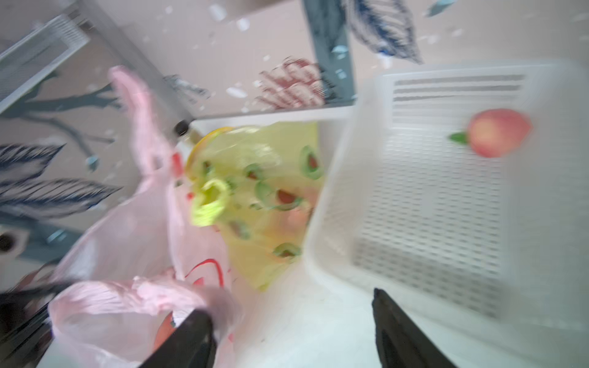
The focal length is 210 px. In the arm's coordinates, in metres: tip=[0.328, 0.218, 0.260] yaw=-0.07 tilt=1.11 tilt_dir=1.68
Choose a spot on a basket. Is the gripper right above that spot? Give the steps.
Basket: at (455, 229)
Where the gripper would land: (357, 327)
Gap right in the picture ~ 0.157 m
Gap up in the picture ~ 0.109 m
Picture right, in the arm's axes = (cos(yaw), sin(yaw)) = (cos(-0.07), sin(-0.07)) = (0.998, -0.070)
Picture up, in the arm's axes = (-sin(yaw), cos(yaw)) = (0.070, 0.998)
Move = gap right * picture right + gap up * picture up = 0.157 * (0.998, -0.070) + 0.109 * (0.070, 0.998) = (0.164, 0.098) m
New position = tip + move = (0.328, 0.218) + (0.164, 0.098) = (0.492, 0.316) m
Length of the move = sqrt(0.164**2 + 0.098**2) = 0.191 m
Lined up (within 0.02 m)? 0.191 >= 0.02, so no
